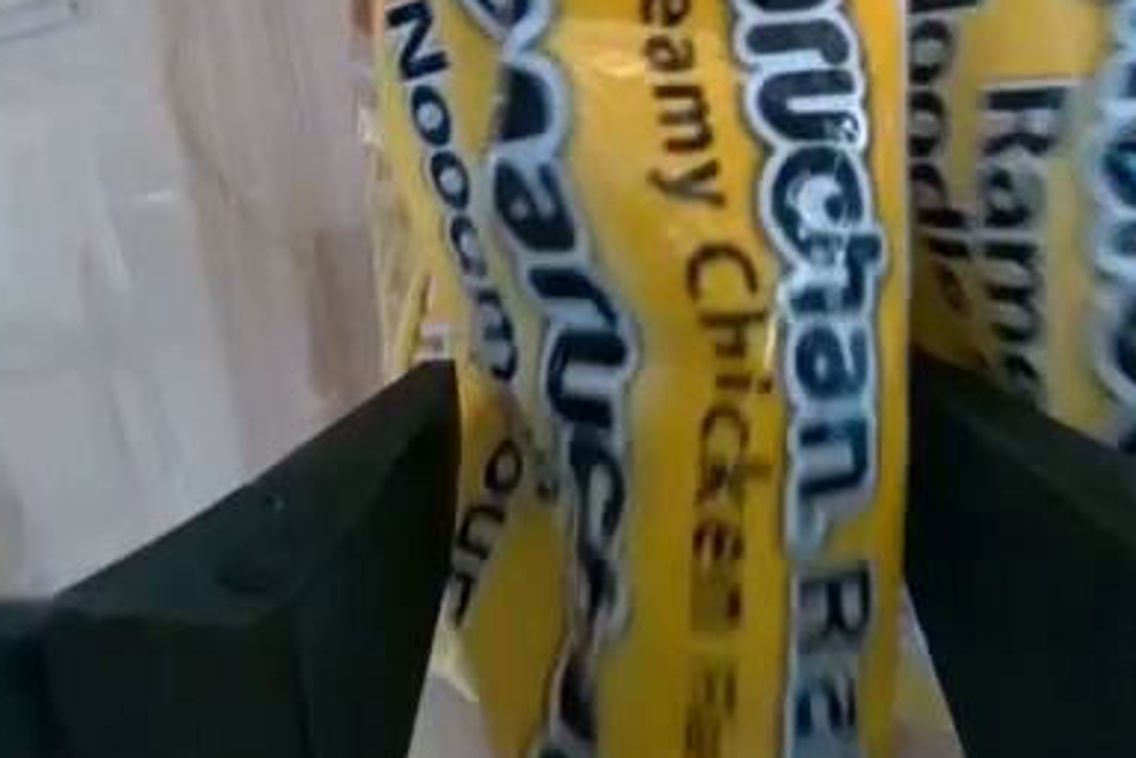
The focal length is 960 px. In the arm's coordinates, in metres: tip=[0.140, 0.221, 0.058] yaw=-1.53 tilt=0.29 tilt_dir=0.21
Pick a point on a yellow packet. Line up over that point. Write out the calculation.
Yellow packet: pixel (664, 241)
Spot straight below the gripper: (664, 400)
Gap right in the picture ≈ -0.002 m
Gap up in the picture ≈ 0.021 m
Picture right, in the arm's axes = (cos(yaw), sin(yaw)) = (cos(-1.53), sin(-1.53)) = (0.041, -0.999)
Picture up, in the arm's axes = (-sin(yaw), cos(yaw)) = (0.999, 0.041)
Move = gap right · picture right + gap up · picture up = -0.002 · (0.041, -0.999) + 0.021 · (0.999, 0.041) = (0.021, 0.003) m
Goal = tip + move = (0.140, 0.221) + (0.021, 0.003) = (0.161, 0.224) m
Distance to move = √(0.021² + 0.003²) = 0.021 m
Lined up to begin with (within 0.02 m)? 0.021 ≥ 0.02, so no
